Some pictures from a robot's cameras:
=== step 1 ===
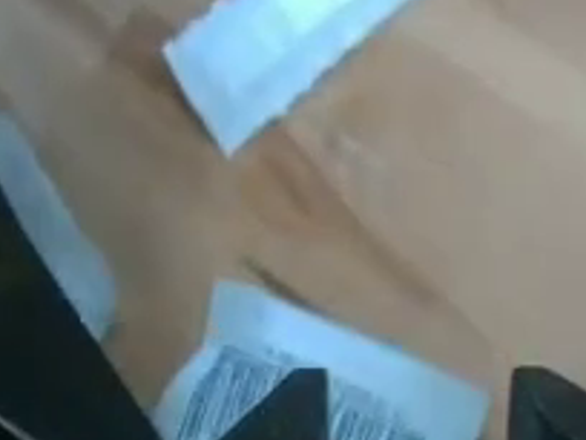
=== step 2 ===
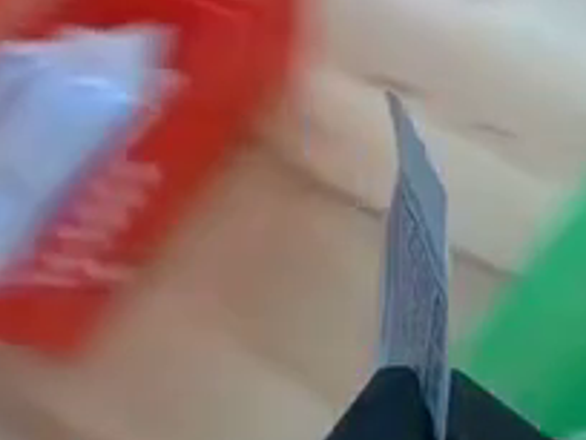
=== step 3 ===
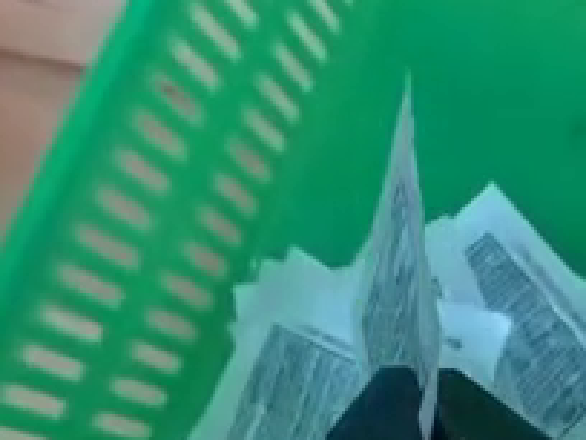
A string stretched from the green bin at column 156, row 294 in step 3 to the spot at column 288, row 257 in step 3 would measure 1.0 inches.
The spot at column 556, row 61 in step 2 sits 11.1 inches from the camera.
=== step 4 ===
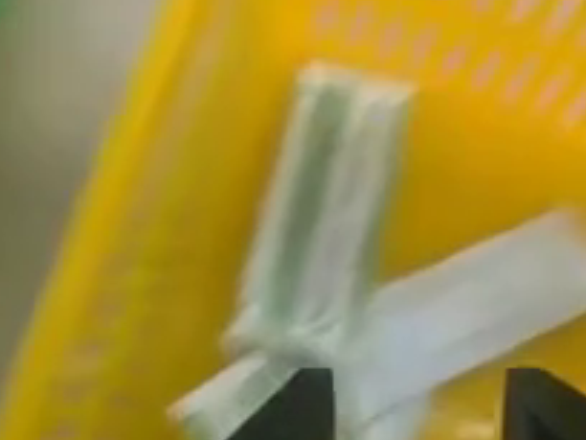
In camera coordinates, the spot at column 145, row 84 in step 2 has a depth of 11.6 inches.
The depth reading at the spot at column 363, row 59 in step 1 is 5.7 inches.
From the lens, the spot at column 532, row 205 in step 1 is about 4.9 inches away.
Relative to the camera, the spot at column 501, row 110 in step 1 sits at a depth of 5.1 inches.
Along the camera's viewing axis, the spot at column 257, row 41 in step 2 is 10.4 inches out.
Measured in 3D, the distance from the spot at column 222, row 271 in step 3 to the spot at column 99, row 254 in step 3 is 1.3 inches.
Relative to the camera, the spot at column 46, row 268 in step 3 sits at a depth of 5.9 inches.
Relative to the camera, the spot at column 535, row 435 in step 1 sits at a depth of 4.0 inches.
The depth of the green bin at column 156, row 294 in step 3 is 6.8 inches.
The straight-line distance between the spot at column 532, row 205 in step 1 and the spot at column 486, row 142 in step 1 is 0.5 inches.
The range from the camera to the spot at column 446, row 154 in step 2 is 10.8 inches.
